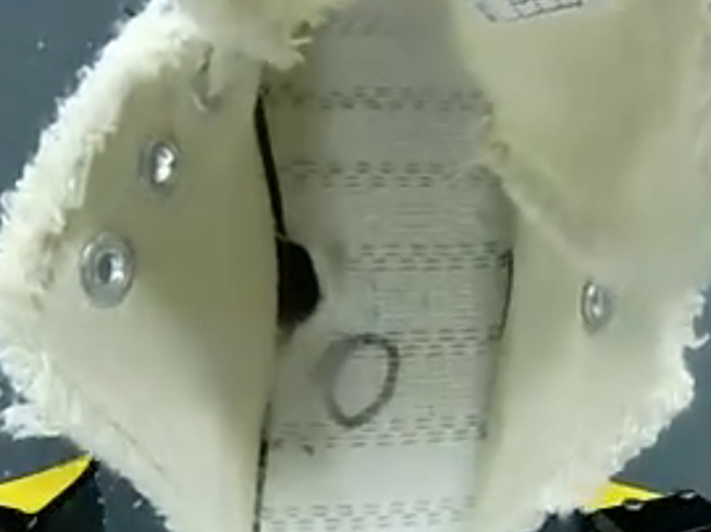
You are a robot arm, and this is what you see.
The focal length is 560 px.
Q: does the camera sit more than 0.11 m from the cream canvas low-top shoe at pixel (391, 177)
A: yes
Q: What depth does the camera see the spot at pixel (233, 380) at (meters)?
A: about 0.11 m
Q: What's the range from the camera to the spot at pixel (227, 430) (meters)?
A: about 0.11 m
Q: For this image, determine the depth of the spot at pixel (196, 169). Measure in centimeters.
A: about 9 cm
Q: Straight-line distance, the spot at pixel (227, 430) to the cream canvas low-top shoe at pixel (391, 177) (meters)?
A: about 0.08 m
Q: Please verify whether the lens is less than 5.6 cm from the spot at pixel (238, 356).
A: no
